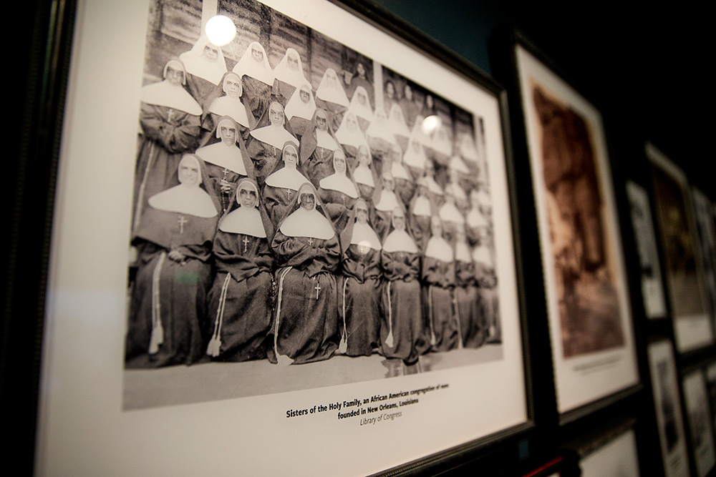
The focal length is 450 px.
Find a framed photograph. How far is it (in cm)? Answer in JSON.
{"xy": [577, 237], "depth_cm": 58.4}
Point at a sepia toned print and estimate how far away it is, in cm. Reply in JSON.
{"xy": [576, 229], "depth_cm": 58.6}
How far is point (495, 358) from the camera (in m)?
0.445
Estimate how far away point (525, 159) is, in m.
0.523
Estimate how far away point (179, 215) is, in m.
0.282
